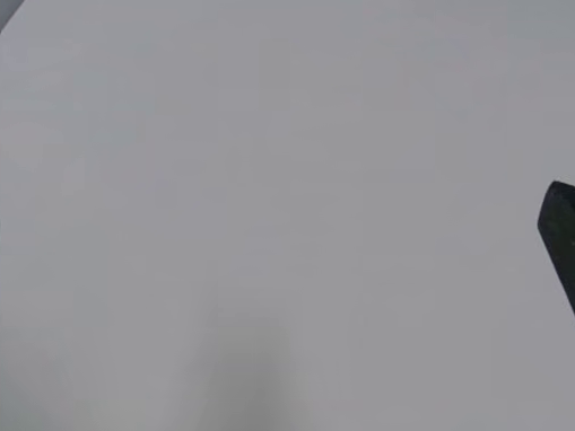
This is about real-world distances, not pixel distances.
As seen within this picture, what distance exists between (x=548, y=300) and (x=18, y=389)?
193 mm

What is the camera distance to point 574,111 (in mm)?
332

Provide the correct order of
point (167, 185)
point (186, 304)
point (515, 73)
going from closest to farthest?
point (186, 304) < point (167, 185) < point (515, 73)

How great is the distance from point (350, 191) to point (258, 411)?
0.103 meters

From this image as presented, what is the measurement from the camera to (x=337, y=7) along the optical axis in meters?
0.382

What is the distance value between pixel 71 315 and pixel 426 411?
0.132 metres

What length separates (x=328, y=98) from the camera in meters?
0.340

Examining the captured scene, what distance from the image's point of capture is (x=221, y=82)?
34.9cm

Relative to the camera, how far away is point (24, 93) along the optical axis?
1.139ft

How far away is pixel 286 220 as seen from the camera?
0.972 ft

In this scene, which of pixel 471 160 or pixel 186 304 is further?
pixel 471 160

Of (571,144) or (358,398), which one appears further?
(571,144)

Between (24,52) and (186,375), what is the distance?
206mm

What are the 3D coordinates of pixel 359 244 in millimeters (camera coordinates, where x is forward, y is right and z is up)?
(289, 27, -11)

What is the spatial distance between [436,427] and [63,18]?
0.920 feet

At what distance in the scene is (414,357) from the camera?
0.849 ft

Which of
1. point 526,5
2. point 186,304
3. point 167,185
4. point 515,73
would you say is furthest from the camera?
point 526,5

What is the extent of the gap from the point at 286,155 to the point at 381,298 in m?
0.080

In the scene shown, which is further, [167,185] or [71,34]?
[71,34]

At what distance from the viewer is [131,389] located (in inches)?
9.88

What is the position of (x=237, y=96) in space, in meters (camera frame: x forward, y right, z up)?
(0.342, -0.024, 0.056)

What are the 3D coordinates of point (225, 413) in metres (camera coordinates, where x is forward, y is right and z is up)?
(0.246, -0.021, -0.067)

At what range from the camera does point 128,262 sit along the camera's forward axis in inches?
11.18
